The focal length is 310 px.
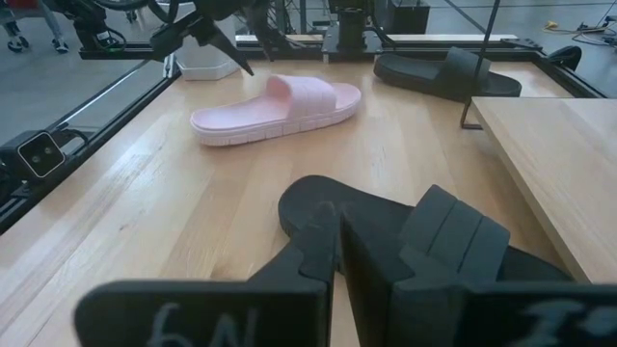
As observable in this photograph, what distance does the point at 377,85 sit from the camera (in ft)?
1.84

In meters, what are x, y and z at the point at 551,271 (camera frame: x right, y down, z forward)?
(0.176, 0.071, 0.225)

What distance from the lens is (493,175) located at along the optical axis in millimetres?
361

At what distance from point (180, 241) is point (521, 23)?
4125 millimetres

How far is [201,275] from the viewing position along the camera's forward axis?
270 millimetres

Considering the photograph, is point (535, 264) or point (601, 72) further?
point (601, 72)

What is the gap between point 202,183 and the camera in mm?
368

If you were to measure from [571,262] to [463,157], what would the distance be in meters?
0.18

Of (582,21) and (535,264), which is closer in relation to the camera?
(535,264)

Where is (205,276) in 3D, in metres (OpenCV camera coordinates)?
(-0.087, 0.088, 0.269)

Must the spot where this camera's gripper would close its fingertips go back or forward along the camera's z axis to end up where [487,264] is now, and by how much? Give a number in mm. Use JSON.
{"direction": "forward", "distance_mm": 101}

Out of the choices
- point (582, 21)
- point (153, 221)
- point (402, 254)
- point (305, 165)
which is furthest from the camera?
point (582, 21)

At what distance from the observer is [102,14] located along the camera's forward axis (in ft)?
2.28

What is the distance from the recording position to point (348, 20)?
0.63 meters

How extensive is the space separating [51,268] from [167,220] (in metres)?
0.10

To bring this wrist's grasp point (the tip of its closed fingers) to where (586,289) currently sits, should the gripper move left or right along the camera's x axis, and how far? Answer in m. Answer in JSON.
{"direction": "right", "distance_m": 0.022}

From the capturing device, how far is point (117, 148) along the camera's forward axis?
0.43 m

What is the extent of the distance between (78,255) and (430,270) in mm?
335

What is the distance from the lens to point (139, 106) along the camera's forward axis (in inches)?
20.71

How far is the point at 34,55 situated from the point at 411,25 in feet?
12.07

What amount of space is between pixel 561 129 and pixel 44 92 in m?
3.26

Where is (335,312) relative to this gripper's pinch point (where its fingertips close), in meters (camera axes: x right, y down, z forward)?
(0.010, 0.088, 0.130)

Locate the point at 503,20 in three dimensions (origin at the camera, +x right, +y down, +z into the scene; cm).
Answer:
(211.9, -164.4, 338.3)

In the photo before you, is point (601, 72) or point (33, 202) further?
point (601, 72)

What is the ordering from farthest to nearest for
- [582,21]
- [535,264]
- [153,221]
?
[582,21] > [153,221] > [535,264]

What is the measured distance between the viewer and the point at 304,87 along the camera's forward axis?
404 mm

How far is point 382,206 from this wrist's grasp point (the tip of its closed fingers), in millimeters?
188
